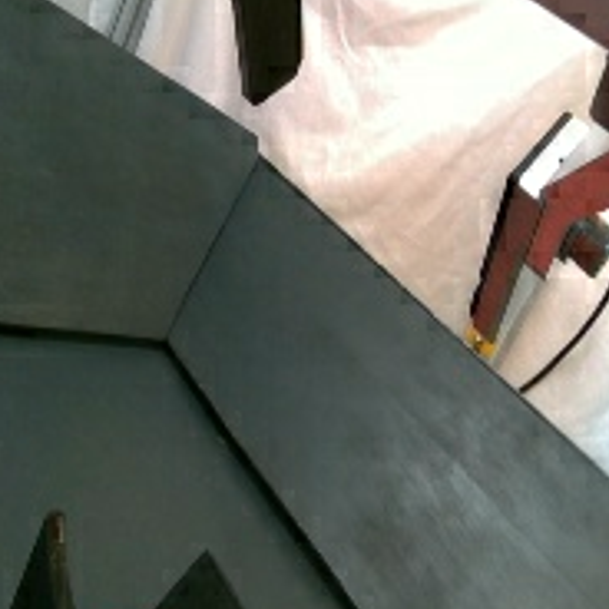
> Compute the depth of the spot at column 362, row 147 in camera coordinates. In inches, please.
I'd say 24.9in.
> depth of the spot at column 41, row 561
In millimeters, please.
Its depth is about 186mm.
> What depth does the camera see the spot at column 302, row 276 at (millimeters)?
I'd say 524mm.
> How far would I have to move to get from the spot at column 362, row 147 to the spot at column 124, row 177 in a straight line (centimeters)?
28.9cm or so.
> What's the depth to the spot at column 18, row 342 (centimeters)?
Close to 38.7cm.
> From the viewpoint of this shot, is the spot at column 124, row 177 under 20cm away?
nope
